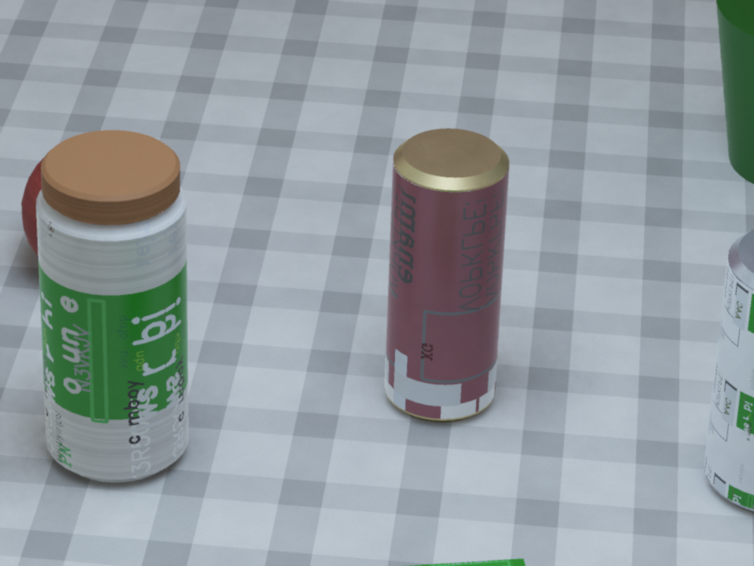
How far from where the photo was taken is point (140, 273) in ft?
4.005

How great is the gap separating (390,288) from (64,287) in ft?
0.538

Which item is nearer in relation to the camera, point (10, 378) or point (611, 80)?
point (10, 378)

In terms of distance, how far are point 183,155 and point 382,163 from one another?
10.8 centimetres

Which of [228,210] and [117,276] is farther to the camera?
[228,210]

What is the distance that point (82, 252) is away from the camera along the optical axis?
1213mm

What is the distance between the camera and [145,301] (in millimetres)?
1230

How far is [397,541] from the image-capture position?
125.5 centimetres

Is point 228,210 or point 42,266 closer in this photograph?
point 42,266

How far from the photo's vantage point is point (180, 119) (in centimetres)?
157.0

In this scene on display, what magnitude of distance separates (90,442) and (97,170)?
0.130m

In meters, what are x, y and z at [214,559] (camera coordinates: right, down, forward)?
(-0.072, 0.121, 1.240)

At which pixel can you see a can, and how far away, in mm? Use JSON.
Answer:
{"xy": [445, 273], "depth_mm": 1283}

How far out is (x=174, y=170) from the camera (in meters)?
1.221

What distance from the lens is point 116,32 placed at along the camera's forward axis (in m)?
1.655

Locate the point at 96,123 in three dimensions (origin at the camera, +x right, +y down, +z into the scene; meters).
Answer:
(-0.156, -0.089, 1.564)

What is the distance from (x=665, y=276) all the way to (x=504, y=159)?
198 millimetres

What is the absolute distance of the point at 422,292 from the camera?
1291mm
